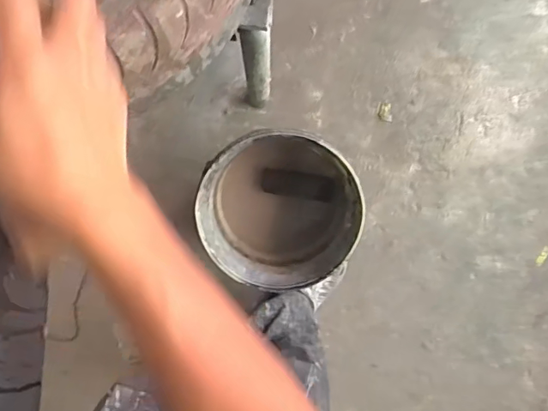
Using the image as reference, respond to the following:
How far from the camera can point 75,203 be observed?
0.896 feet

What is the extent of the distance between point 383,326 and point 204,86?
777mm

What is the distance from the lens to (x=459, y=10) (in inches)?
44.32

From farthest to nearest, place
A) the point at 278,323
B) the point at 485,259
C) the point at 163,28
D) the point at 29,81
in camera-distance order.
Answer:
1. the point at 485,259
2. the point at 278,323
3. the point at 163,28
4. the point at 29,81

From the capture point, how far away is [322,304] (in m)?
1.276

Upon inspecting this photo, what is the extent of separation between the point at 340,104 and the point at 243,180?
293 millimetres

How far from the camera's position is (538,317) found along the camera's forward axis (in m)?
1.206

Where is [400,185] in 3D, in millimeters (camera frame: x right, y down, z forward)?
(308, -48, 1232)

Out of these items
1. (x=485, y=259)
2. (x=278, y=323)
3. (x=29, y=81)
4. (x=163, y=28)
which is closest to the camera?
(x=29, y=81)

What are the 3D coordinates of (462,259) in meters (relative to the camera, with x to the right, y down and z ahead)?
(0.473, 0.136, 1.262)

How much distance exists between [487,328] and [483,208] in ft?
1.083

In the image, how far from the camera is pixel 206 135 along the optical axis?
1265 millimetres

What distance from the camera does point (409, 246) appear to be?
1.262 metres

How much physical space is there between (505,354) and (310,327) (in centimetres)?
55.5

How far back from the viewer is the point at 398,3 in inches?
44.94

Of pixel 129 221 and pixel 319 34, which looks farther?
pixel 319 34

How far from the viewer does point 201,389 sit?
28.4 centimetres

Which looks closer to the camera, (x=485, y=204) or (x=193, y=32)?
(x=193, y=32)

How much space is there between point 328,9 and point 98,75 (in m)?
0.961

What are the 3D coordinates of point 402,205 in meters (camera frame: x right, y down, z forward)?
(0.316, 0.000, 1.240)

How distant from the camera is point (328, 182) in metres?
1.143

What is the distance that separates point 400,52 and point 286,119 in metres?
0.308

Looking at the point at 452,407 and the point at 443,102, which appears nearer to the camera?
the point at 443,102
